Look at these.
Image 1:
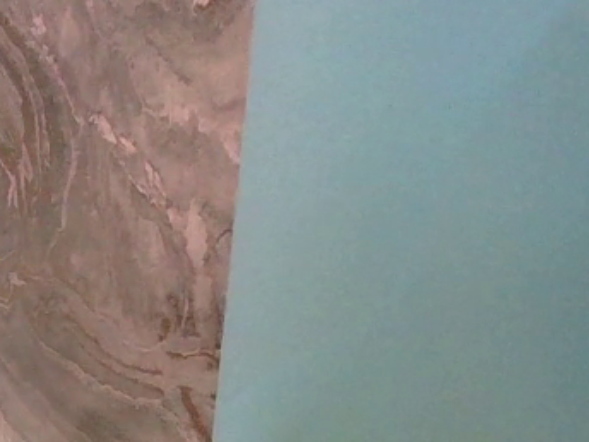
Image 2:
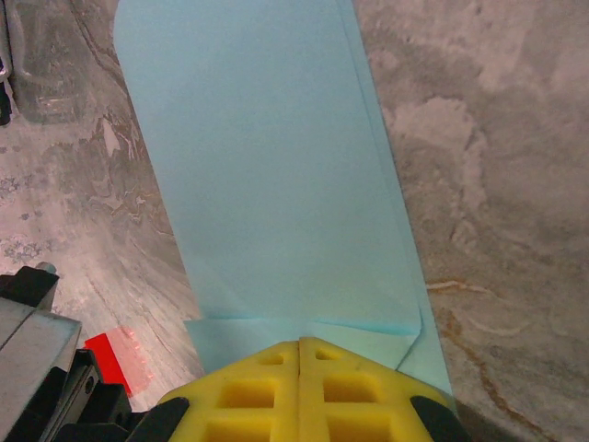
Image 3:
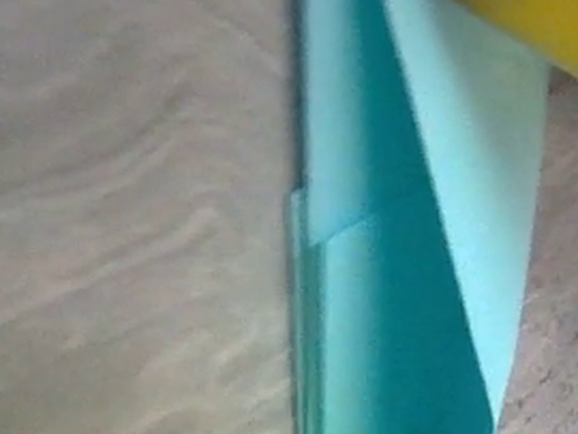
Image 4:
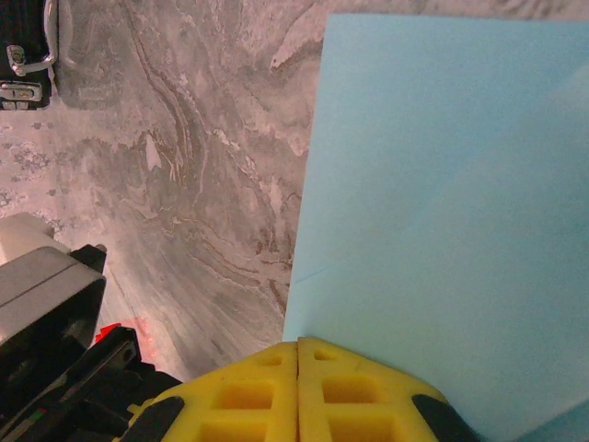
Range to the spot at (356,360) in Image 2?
78 mm.
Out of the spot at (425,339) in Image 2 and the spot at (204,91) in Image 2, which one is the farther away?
The spot at (204,91) in Image 2.
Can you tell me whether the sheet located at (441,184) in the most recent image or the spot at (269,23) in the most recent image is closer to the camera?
The sheet located at (441,184) in the most recent image.
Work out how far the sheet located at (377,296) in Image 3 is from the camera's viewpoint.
81 mm.
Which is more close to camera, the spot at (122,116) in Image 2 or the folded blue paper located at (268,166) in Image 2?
The folded blue paper located at (268,166) in Image 2.
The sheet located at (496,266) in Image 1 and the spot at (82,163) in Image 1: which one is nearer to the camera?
The sheet located at (496,266) in Image 1.
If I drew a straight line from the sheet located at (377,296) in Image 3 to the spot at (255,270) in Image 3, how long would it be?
14 mm.
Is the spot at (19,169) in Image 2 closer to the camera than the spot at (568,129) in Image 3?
No.
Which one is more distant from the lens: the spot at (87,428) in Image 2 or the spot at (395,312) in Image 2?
The spot at (87,428) in Image 2.
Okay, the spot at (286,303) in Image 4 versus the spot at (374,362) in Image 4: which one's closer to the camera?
The spot at (374,362) in Image 4.
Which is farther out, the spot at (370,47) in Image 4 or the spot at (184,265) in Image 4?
The spot at (184,265) in Image 4.
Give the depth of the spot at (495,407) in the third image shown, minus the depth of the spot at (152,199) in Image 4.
-85 mm.
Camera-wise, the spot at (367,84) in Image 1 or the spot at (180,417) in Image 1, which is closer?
The spot at (367,84) in Image 1.
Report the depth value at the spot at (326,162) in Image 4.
78 mm.
